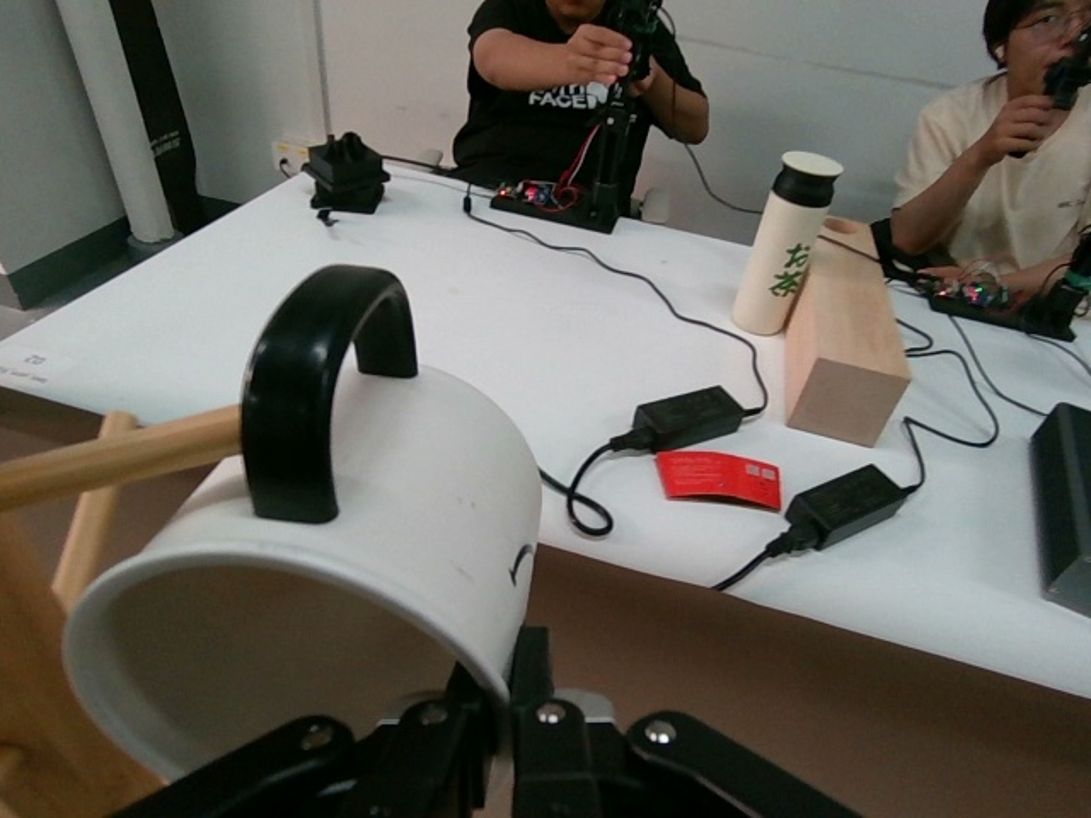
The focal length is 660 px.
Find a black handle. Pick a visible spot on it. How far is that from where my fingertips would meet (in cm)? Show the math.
Where the fingertips would meet: pixel (509, 666), depth ≈ 16.4 cm
Black handle: pixel (317, 385), depth ≈ 10.2 cm
Ahead = object depth − fingertip depth = 10.2 − 16.4 = -6.2 cm
Right of the fingertips ≈ -2.6 cm
Down from the fingertips ≈ -6.7 cm
Total distance = √(ahead² + right² + down²) = √((-6.2)² + (-2.6)² + (-6.7)²) = 9.5 cm
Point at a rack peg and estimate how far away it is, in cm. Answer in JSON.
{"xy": [120, 455], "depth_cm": 11.6}
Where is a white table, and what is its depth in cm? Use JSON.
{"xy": [512, 324], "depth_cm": 78.1}
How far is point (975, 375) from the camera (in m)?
0.83
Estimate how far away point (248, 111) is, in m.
2.05
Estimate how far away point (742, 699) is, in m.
0.45
